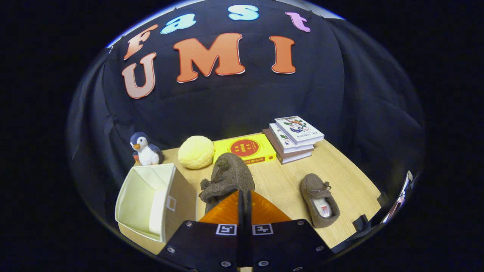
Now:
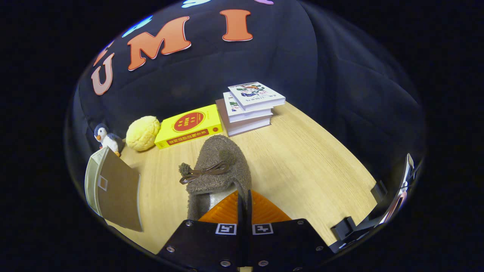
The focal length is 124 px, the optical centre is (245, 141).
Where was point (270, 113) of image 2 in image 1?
[312, 147]
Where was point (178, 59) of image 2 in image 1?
[231, 82]
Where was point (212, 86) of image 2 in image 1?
[259, 115]
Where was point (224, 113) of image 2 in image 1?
[277, 144]
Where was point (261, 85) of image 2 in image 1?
[302, 121]
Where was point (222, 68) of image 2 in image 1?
[270, 99]
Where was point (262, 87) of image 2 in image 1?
[304, 123]
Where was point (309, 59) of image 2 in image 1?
[337, 94]
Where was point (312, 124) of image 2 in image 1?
[340, 155]
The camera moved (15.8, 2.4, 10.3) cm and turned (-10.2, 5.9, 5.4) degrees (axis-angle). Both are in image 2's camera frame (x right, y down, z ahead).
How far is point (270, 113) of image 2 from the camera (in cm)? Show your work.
Same point in image 1: (312, 147)
Lens distortion: too large to triangulate
Depth by eye ≈ 42.5 cm
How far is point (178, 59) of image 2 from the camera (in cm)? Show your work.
Same point in image 1: (231, 82)
Lens distortion: too large to triangulate
Depth by eye ≈ 39.5 cm
